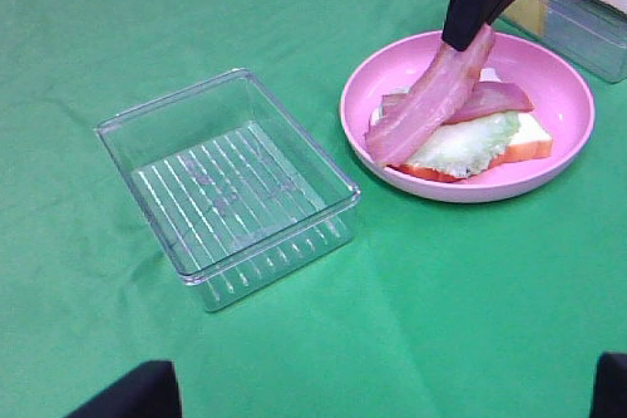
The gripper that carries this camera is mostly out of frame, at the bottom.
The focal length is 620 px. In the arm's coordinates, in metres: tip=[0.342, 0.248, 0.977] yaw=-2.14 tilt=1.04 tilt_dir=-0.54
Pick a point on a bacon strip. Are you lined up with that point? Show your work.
Bacon strip: at (440, 92)
Where the gripper would land if lowered vertically: below the image
Gap right in the image ≈ 0.041 m
Gap up in the image ≈ 0.331 m
Image right, in the arm's axes = (cos(yaw), sin(yaw)) = (cos(-2.14), sin(-2.14)) = (-0.539, -0.842)
Image up, in the arm's axes = (-sin(yaw), cos(yaw)) = (0.842, -0.539)
Move = gap right × image right + gap up × image up = 0.041 × (-0.539, -0.842) + 0.331 × (0.842, -0.539) = (0.257, -0.213) m
Target = tip + move = (0.342, 0.248) + (0.257, -0.213) = (0.599, 0.035) m
Distance to move = √(0.257² + (-0.213)²) = 0.334 m
Lined up (within 0.02 m)? 0.334 ≥ 0.02, so no
